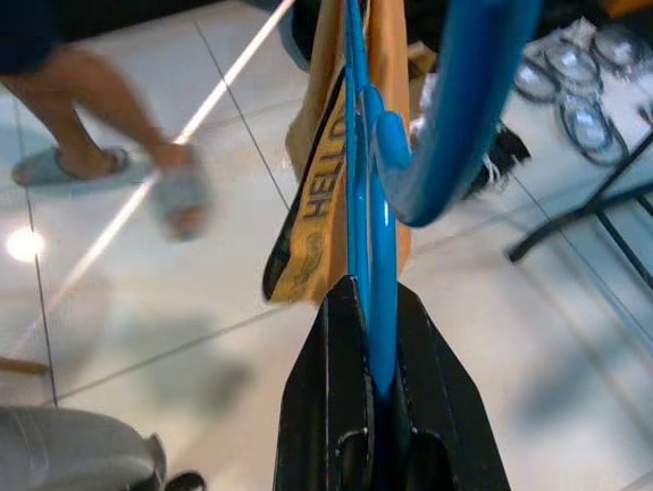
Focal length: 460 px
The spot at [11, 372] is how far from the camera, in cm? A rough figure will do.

Depth: 87 cm.

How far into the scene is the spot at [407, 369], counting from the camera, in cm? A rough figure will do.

It's about 7 cm away.

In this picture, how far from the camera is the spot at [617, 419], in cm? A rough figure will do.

It's roughly 84 cm from the lens.

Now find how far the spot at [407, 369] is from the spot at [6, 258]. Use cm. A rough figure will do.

roughly 114 cm

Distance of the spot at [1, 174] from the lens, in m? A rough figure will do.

1.07 m or so.

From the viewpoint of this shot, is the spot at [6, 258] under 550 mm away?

No.

